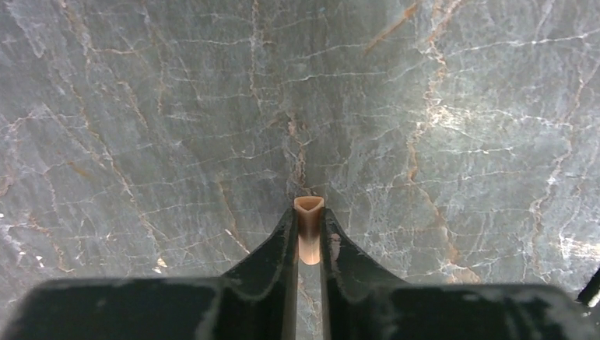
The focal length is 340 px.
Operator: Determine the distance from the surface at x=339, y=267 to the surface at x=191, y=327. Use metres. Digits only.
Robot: 0.055
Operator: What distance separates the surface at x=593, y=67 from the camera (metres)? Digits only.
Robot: 0.106
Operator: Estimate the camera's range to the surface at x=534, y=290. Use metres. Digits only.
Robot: 0.032
